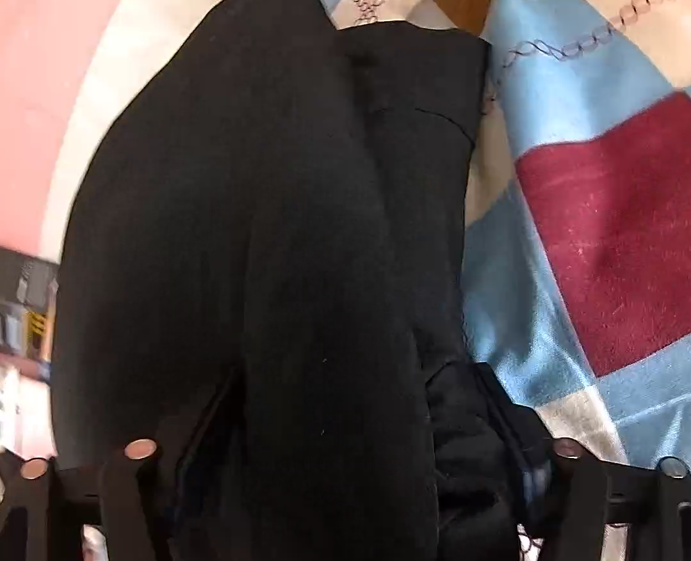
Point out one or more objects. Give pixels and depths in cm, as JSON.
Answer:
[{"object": "dark box", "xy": [15, 302], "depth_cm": 79.5}]

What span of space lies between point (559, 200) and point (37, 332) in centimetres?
130.0

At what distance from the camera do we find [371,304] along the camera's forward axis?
9.2 cm

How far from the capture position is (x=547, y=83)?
0.377 feet

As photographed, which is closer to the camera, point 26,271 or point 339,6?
point 339,6

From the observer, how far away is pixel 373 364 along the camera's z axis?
87mm

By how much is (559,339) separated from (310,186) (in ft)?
0.265

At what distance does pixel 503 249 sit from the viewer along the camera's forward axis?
116mm

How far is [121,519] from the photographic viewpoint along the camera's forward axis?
5.1 cm

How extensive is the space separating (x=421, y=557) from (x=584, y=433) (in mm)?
53

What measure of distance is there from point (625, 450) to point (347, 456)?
0.071 meters

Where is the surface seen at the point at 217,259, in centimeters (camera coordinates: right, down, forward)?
(-4.3, -0.7, 12.9)

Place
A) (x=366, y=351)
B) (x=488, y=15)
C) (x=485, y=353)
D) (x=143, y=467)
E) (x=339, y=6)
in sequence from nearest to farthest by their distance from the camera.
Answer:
(x=143, y=467)
(x=366, y=351)
(x=485, y=353)
(x=488, y=15)
(x=339, y=6)

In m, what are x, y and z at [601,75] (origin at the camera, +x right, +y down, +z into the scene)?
(0.088, -0.070, 0.102)

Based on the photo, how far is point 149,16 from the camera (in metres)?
0.490

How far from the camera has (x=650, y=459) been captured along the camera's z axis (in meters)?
0.070

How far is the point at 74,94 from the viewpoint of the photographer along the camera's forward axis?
56.3 cm
